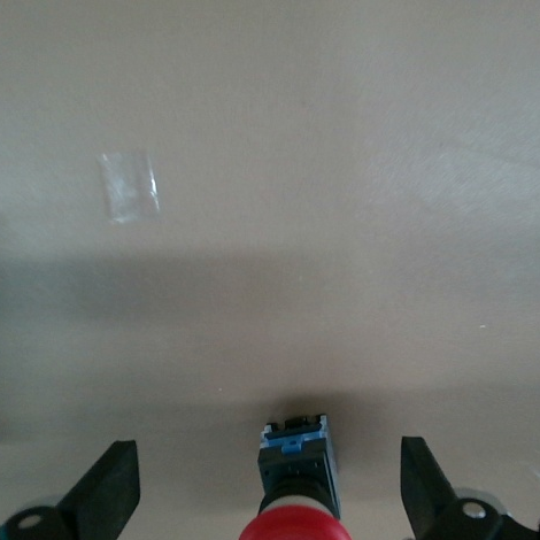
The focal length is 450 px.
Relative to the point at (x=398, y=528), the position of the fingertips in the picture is higher.
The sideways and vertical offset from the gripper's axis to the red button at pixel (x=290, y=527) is 0.3 inches to the right and 0.5 inches down.
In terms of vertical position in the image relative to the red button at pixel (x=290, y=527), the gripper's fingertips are further up.
